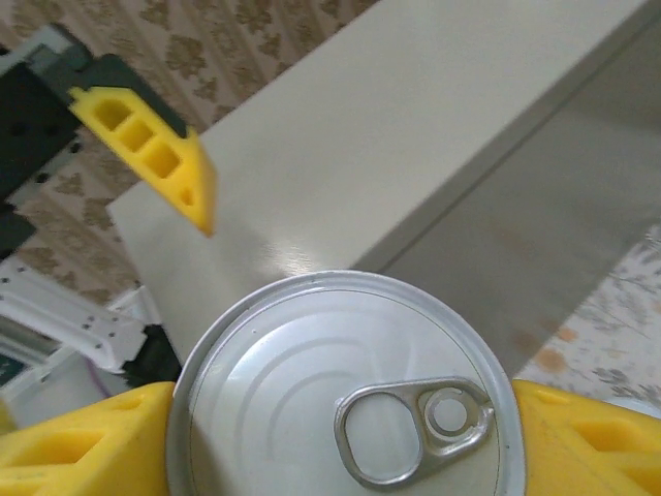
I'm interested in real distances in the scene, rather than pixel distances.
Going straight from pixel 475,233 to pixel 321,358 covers 7.3in.
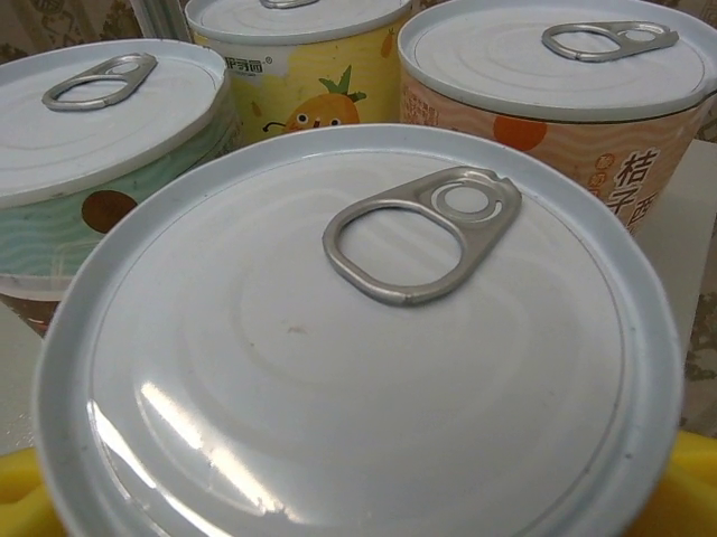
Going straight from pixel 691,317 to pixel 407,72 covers 4.1in.
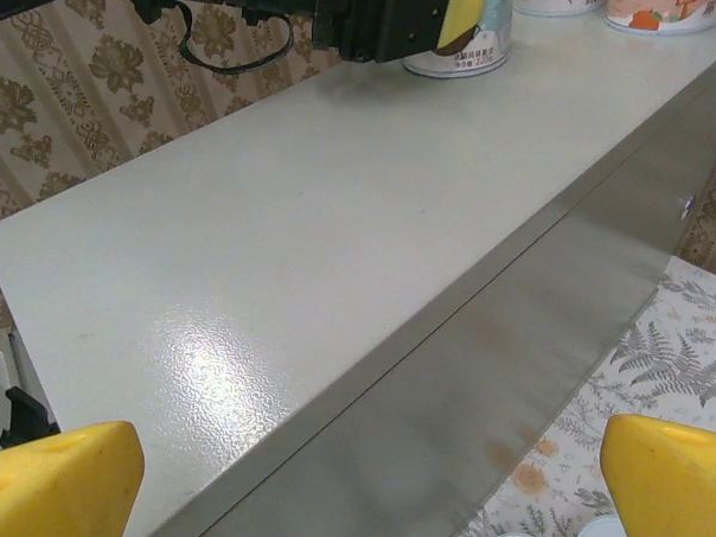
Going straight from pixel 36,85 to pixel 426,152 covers 21.8in.
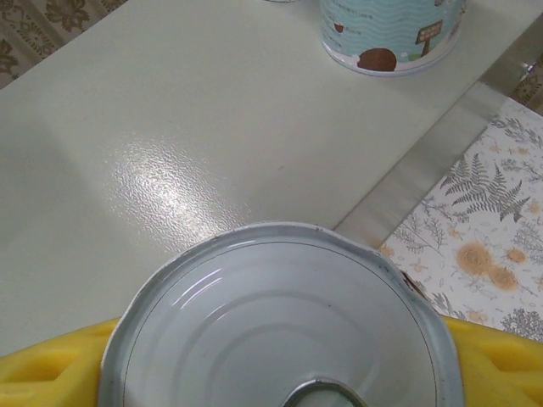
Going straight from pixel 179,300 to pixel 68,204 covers 5.1in.
